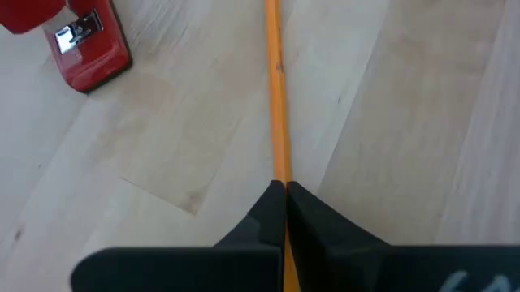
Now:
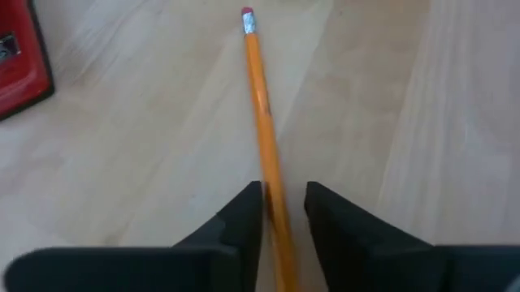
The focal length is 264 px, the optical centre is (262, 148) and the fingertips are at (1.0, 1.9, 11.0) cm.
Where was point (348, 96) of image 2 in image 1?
[426, 56]
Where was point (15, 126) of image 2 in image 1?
[103, 98]
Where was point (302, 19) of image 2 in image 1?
out of view
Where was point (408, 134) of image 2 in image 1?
[493, 93]
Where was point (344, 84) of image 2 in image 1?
[421, 45]
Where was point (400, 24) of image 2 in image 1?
out of view
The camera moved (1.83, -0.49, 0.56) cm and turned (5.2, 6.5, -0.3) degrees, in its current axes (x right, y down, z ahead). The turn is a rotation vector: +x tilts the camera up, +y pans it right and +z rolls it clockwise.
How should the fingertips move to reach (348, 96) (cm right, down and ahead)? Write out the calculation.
Match in image 1: (426, 56)
Lens distortion: small
Corrected for the turn = (426, 56) rotated by (-5.2, -6.5, 0.3) degrees = (384, 87)
Parallax in x = 384 - 348 = 36 px
Pixels from centre = 384 - 262 = 122 px
Depth = (focal length × move right - pixels from centre × move ahead) / parallax = (264 × 1.83 - 122 × 0.56) / 36 = (483.12 - 68.32) / 36 = 414.8 / 36 = 11.5 cm
Right of the camera = (x - centre x) × depth / focal length = (348 - 262) × 11.5 / 264 = 3.7 cm
Down from the camera = (y - centre y) × depth / focal length = (96 - 148) × 11.5 / 264 = -2.3 cm
Offset = (right, down, depth) - fingertips = (3.7, -2.3, 11.5) - (1.0, 1.9, 11.0) = (2.7, -4.2, 0.5) cm
Between the fingers? no
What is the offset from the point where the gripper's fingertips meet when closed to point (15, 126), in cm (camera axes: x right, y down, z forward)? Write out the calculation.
Match in image 1: (103, 98)
Lens distortion: small
Corrected for the turn = (103, 98) rotated by (-5.2, -6.5, 0.3) degrees = (62, 119)
Parallax in x = 62 - 15 = 47 px
Pixels from centre = 62 - 262 = -200 px
Depth = (focal length × move right - pixels from centre × move ahead) / parallax = (264 × 1.83 - (-200) × 0.56) / 47 = (483.12 - (-112)) / 47 = 595.12 / 47 = 12.7 cm
Right of the camera = (x - centre x) × depth / focal length = (15 - 262) × 12.7 / 264 = -11.9 cm
Down from the camera = (y - centre y) × depth / focal length = (126 - 148) × 12.7 / 264 = -1.1 cm
Offset = (right, down, depth) - fingertips = (-11.9, -1.1, 12.7) - (1.0, 1.9, 11.0) = (-12.9, -3.0, 1.7) cm
Between the fingers? no
